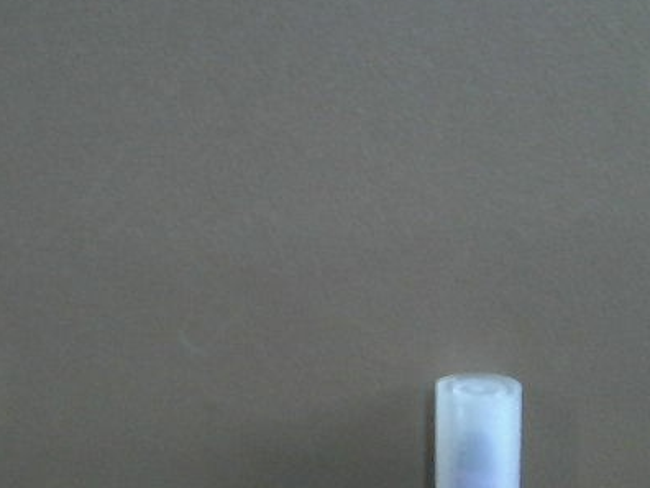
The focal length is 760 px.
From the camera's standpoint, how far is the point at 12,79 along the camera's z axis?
0.140m

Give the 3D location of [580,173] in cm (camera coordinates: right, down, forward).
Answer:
(4.7, -1.3, 14.2)

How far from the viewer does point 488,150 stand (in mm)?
141

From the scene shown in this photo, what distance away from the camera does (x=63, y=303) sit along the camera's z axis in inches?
5.73

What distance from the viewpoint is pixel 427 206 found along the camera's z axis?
0.469 feet

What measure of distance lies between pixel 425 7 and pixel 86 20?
6.2 centimetres

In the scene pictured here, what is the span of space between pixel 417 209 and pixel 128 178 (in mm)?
55

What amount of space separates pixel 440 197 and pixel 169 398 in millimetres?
65

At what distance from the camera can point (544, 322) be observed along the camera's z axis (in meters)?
0.146

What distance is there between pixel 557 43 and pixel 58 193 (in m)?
0.096

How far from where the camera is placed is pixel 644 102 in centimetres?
14.0

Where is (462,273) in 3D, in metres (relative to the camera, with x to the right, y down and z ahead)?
(0.026, 0.006, 0.145)

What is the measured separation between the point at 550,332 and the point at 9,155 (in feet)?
0.355

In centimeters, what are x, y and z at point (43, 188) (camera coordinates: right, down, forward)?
(-5.3, -1.1, 14.3)

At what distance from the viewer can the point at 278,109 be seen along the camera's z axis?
0.140 metres

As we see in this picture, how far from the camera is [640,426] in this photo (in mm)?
149

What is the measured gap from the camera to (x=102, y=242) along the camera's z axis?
0.472ft
